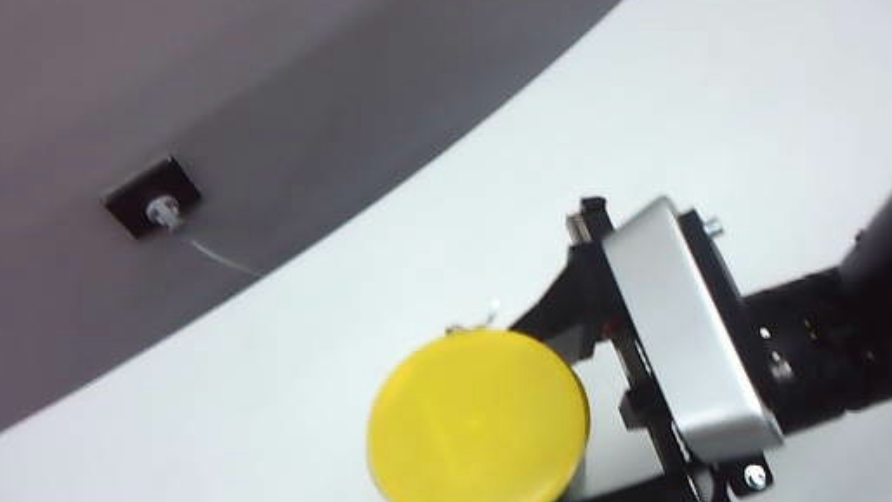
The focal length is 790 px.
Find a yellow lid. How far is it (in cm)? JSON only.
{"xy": [479, 422], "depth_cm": 26.0}
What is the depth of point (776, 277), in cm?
50.8
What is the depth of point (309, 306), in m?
0.498
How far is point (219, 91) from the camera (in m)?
0.833
